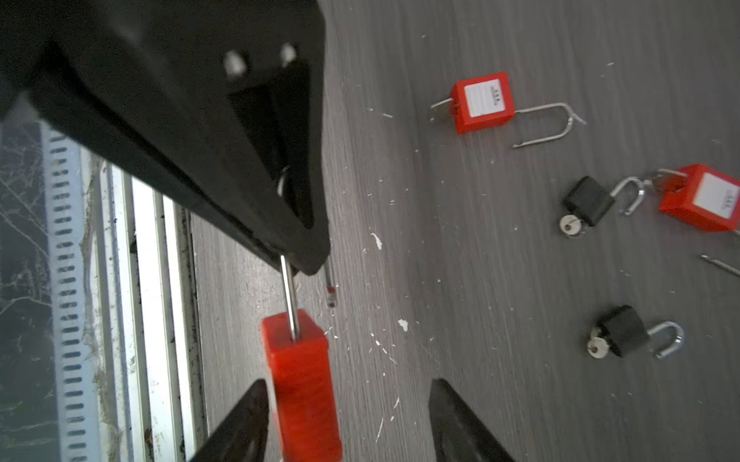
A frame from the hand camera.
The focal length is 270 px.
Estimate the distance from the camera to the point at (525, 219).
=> 26.3 cm.
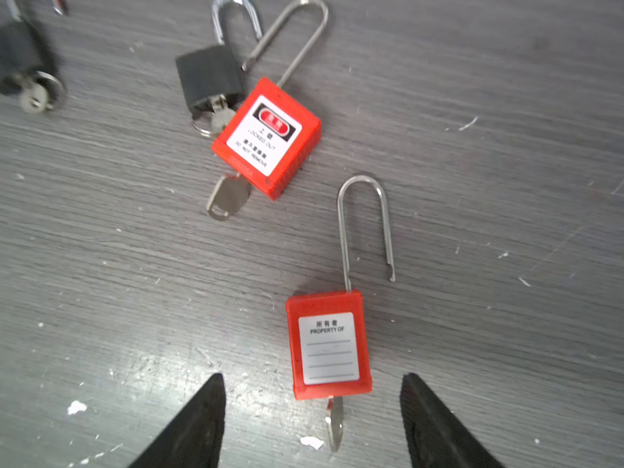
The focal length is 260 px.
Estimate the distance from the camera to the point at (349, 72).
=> 15.6 cm.
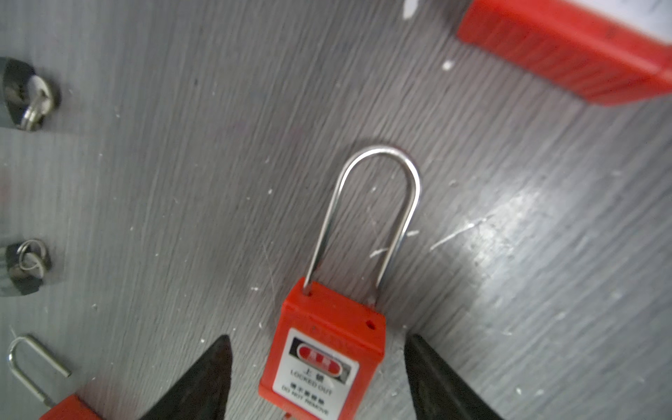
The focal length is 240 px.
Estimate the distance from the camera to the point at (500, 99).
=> 7.1 cm.
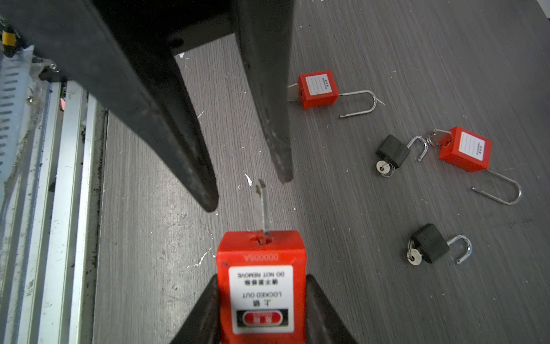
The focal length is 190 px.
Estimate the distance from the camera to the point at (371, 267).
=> 22.1 cm.
